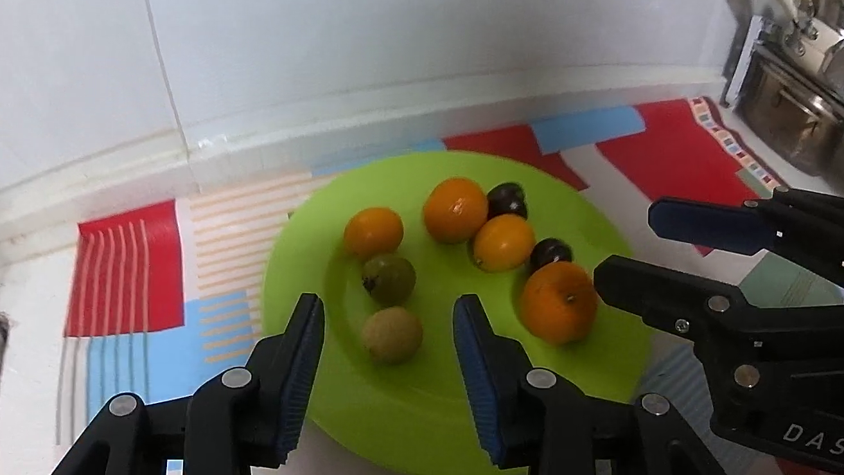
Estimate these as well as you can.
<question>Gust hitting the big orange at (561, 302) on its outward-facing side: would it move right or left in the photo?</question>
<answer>left</answer>
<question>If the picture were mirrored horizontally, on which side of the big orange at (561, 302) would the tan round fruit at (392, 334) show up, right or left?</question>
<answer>right</answer>
